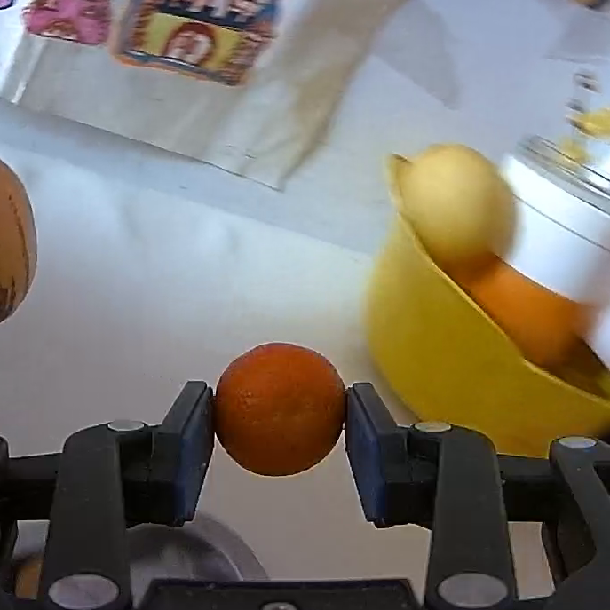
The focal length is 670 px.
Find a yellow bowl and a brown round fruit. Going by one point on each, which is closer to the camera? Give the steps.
Yellow bowl: pixel (437, 348), depth ≈ 32.9 cm
Brown round fruit: pixel (279, 404), depth ≈ 14.2 cm
Depths: 14.2 < 32.9
Answer: brown round fruit
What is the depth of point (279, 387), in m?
0.143
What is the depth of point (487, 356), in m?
0.305
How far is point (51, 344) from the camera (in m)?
0.298
